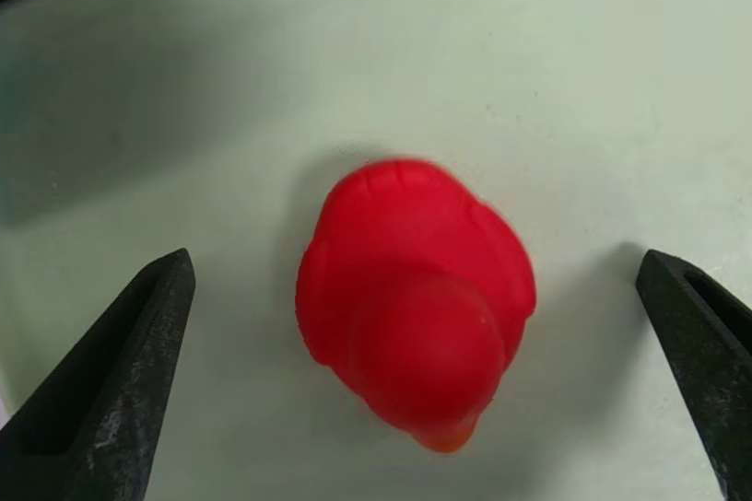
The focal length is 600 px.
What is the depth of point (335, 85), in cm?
13.0
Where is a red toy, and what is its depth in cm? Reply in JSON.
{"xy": [416, 289], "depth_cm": 10.1}
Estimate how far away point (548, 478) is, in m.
0.134
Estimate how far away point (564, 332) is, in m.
0.131
